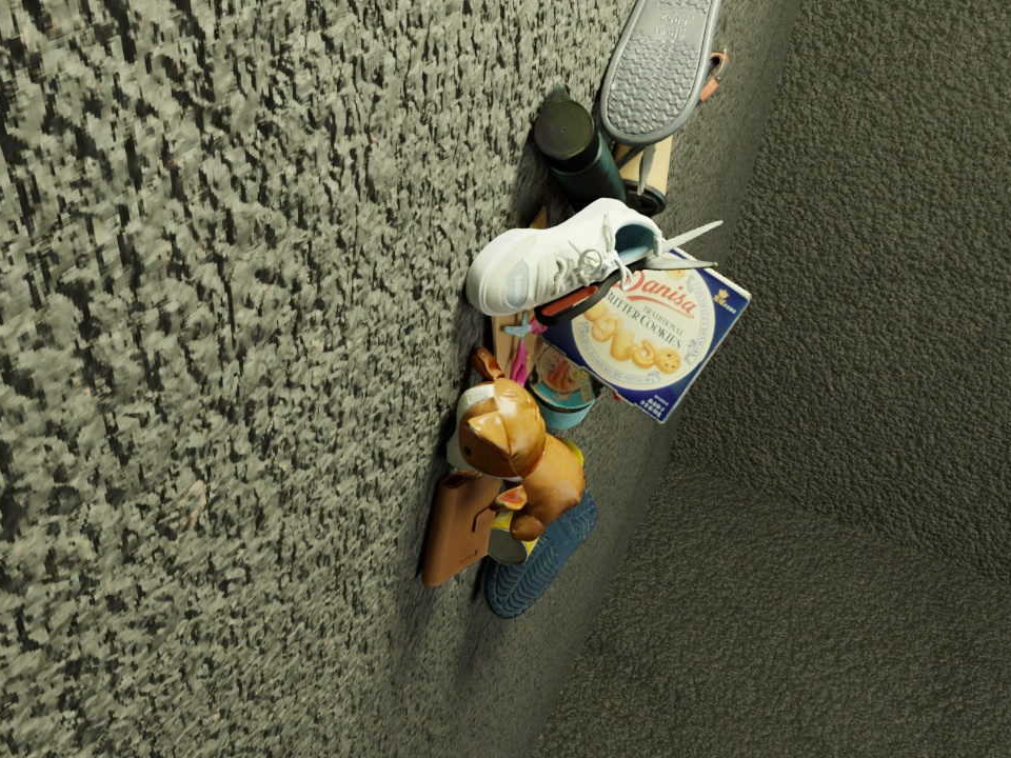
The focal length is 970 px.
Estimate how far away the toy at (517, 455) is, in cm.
101.8
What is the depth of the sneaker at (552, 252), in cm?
96.8
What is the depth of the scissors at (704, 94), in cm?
117.2
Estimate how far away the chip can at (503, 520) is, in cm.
139.5
